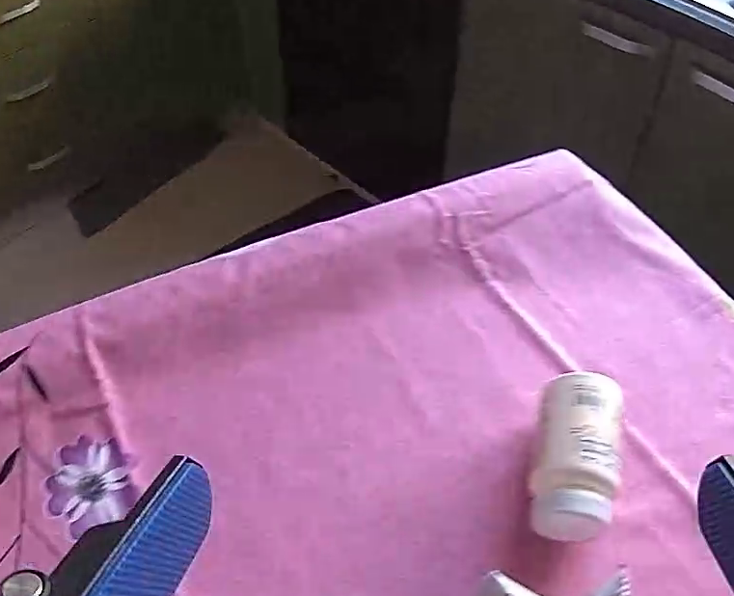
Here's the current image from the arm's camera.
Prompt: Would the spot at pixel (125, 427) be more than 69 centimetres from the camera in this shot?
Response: no

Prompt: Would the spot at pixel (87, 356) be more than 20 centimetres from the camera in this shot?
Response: yes

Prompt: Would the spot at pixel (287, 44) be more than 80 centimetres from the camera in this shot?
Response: yes

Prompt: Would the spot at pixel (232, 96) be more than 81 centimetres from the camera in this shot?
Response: yes

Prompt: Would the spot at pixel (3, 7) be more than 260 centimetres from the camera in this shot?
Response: no

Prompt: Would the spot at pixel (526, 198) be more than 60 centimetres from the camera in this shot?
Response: no

